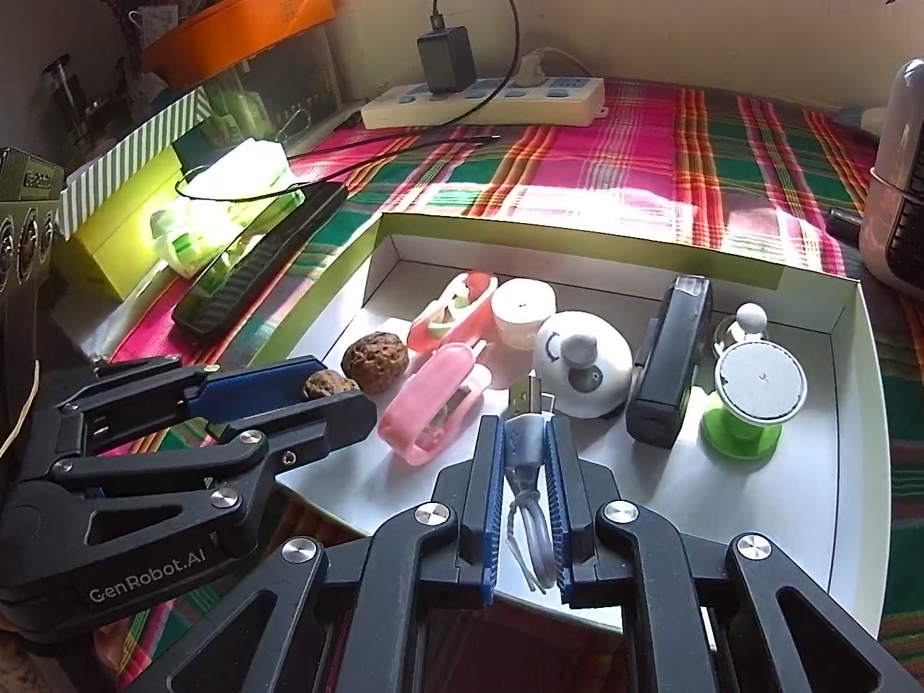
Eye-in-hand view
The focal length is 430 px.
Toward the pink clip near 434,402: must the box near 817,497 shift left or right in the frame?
Left
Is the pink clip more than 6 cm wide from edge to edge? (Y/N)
N
